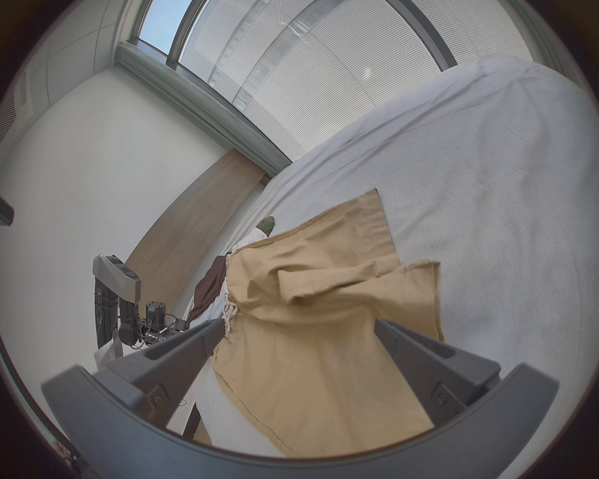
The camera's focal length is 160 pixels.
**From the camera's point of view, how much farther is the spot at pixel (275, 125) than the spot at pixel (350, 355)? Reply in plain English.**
The depth gap between the spot at pixel (350, 355) and the farther spot at pixel (275, 125) is 41.0 inches.

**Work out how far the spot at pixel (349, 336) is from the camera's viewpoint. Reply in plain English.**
Relative to the camera, the spot at pixel (349, 336) sits at a depth of 5.6 inches.

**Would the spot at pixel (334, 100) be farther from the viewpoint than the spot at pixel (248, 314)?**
Yep

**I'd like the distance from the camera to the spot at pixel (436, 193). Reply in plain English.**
The estimated depth of the spot at pixel (436, 193) from the camera is 6.9 inches.

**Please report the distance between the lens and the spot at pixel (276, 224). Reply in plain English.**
The camera is separated from the spot at pixel (276, 224) by 22.3 inches.

